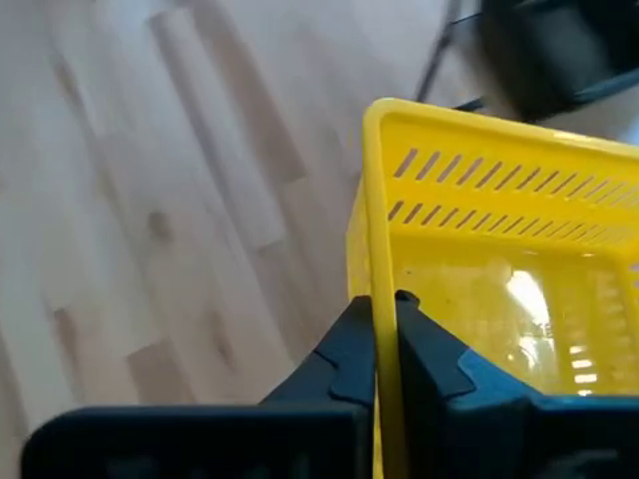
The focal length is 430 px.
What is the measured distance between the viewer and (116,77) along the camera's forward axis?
1.466 ft

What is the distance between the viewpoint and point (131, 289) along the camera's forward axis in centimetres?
40.1

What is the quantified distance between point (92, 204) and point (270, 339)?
0.213m

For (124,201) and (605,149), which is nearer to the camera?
(605,149)

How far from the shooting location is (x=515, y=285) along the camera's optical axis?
181 millimetres

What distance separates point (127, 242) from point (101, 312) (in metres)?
0.066

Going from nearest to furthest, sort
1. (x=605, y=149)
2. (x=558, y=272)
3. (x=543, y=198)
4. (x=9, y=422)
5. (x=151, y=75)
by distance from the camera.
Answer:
(x=605, y=149)
(x=543, y=198)
(x=558, y=272)
(x=9, y=422)
(x=151, y=75)

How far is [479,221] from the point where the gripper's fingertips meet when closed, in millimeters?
87

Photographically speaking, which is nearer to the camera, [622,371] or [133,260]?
[622,371]

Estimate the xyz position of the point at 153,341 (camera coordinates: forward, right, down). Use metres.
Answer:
(0.393, -0.149, 0.092)

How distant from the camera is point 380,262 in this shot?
0.321 ft

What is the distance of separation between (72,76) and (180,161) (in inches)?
5.65

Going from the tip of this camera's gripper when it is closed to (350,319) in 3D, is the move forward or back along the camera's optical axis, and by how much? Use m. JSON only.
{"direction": "back", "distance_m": 0.020}

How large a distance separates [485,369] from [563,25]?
0.352 meters

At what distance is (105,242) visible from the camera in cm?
40.9

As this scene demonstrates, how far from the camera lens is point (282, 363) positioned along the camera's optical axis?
1.303 ft

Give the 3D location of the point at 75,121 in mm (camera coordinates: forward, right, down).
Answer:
(433, -241, -116)

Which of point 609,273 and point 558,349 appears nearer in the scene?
point 558,349

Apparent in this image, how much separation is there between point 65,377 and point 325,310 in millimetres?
234

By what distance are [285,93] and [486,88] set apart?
218 mm

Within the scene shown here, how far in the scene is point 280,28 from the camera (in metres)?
0.472

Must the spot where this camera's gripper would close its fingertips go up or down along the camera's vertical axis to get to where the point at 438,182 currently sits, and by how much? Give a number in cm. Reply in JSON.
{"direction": "up", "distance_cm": 3.9}

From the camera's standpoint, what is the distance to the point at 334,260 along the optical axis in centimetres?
42.1

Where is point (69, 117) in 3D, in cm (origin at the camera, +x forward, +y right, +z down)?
(43.4, -24.6, -12.0)

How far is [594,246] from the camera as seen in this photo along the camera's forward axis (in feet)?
0.642

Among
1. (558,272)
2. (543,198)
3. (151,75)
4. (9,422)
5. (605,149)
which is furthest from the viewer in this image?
(151,75)

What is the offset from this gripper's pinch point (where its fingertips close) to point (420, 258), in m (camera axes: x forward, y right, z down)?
(0.065, 0.026, -0.011)
